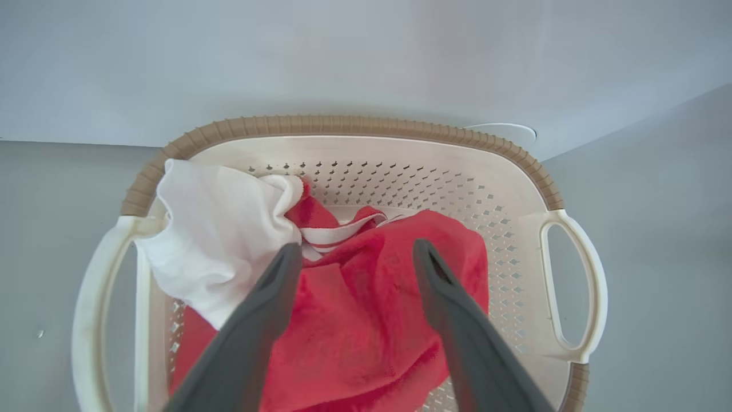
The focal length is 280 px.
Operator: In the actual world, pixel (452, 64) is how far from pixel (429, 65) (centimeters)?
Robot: ~1.2 centimeters
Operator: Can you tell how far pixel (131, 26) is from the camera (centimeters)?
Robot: ~10.3 centimeters
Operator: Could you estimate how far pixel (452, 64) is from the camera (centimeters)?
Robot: ~14.4 centimeters
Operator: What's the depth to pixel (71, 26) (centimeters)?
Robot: ~9.9 centimeters
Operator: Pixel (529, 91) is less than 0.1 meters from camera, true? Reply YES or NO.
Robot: NO
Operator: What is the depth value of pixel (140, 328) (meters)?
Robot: ~0.156 meters
